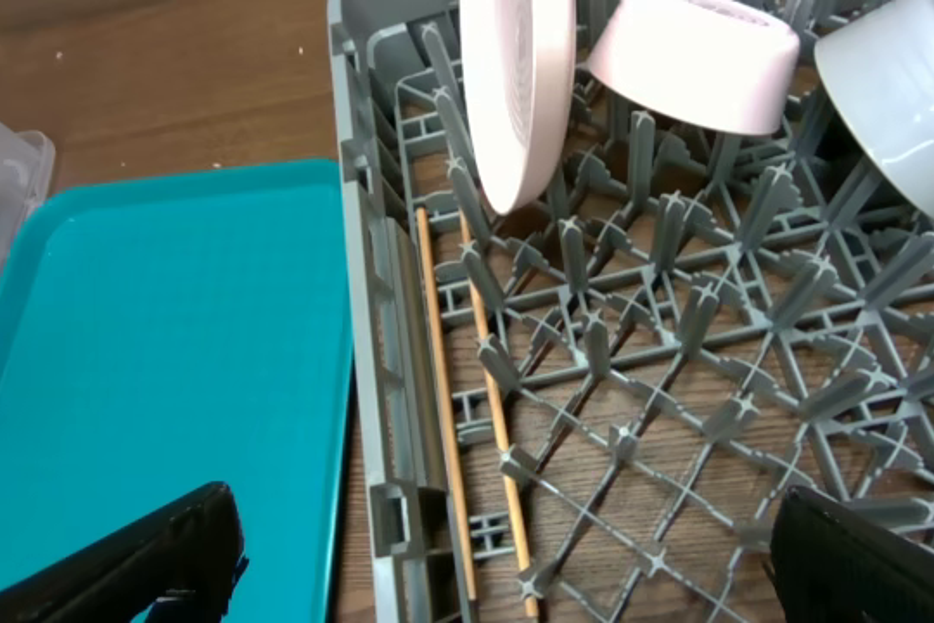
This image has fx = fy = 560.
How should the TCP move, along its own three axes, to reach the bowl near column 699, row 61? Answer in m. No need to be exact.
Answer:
Right: 0.10 m, then up: 0.07 m, then forward: 0.23 m
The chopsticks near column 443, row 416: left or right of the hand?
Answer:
Left
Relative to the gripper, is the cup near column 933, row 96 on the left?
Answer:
No
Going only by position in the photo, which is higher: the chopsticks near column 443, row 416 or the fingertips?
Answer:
The chopsticks near column 443, row 416
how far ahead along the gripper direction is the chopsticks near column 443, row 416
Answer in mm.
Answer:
203 mm
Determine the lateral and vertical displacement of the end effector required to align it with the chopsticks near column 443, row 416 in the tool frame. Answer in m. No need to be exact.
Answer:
Left: 0.04 m, then down: 0.12 m
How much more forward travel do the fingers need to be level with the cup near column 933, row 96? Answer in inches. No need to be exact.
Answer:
7 in
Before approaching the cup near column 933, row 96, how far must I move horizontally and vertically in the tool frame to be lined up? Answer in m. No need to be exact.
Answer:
Right: 0.19 m, then up: 0.06 m
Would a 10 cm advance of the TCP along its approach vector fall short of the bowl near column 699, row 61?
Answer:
Yes
